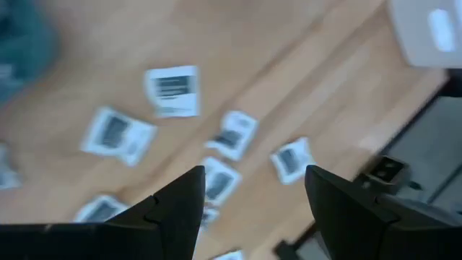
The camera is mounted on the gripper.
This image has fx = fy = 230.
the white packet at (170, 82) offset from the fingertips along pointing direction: 149 mm
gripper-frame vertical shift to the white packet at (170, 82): Up 21 mm
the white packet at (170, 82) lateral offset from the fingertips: Left 76 mm
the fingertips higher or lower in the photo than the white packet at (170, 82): Lower
